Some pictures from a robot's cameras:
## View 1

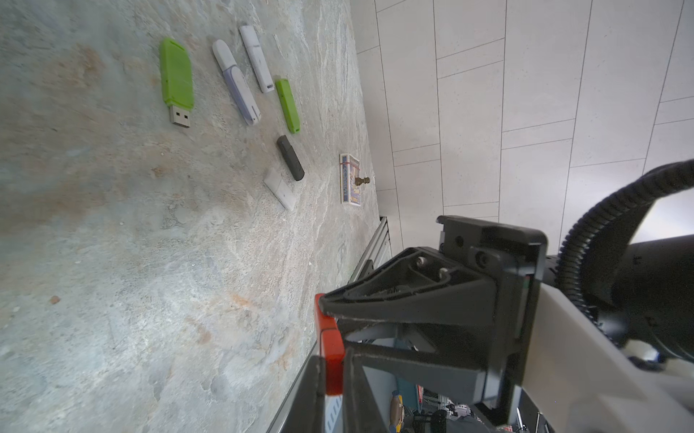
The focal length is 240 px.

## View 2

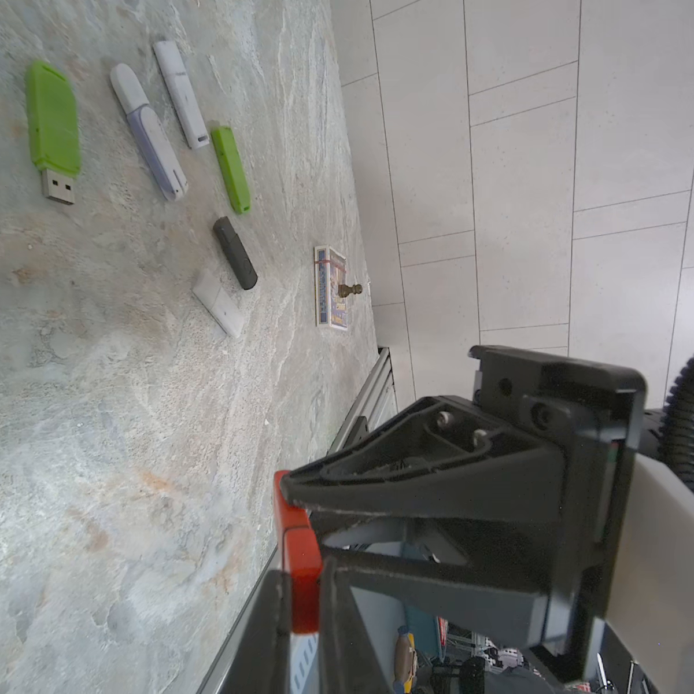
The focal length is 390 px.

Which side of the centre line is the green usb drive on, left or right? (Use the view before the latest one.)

left

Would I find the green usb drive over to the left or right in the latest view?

left

